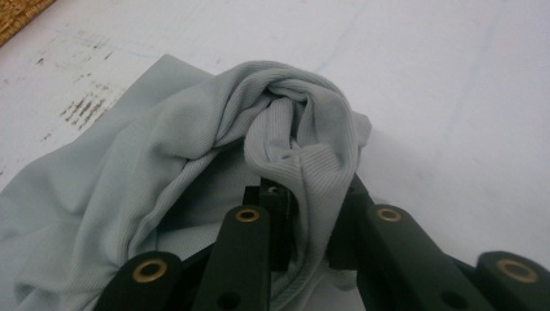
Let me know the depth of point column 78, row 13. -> The camera is 328 millimeters from point column 78, row 13.
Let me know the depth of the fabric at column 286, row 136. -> The camera is 89 millimeters from the fabric at column 286, row 136.
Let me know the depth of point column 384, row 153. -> The camera is 124 millimeters from point column 384, row 153.
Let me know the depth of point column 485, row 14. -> The camera is 146 millimeters from point column 485, row 14.
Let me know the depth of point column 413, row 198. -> The camera is 111 millimeters from point column 413, row 198.
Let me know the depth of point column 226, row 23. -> The camera is 217 millimeters from point column 226, row 23.
